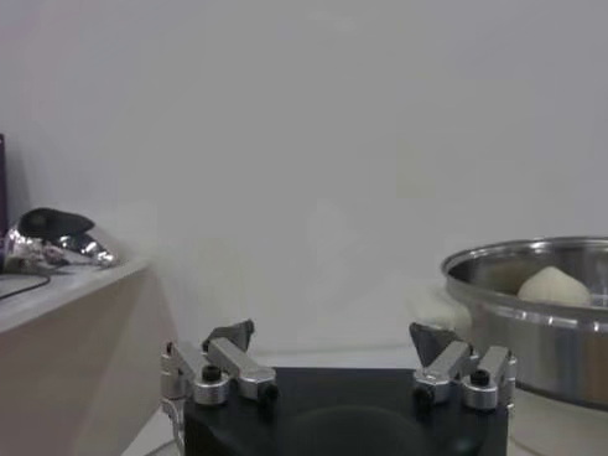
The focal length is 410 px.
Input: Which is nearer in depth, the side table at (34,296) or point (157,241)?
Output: The side table at (34,296)
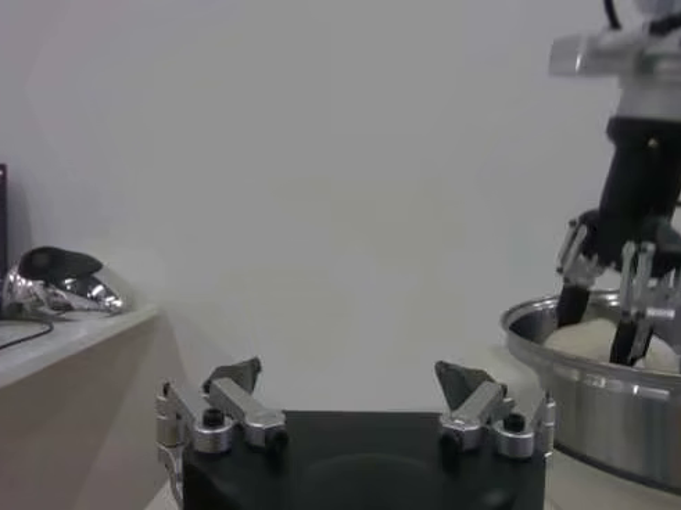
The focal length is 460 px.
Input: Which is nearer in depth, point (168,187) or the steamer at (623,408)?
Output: The steamer at (623,408)
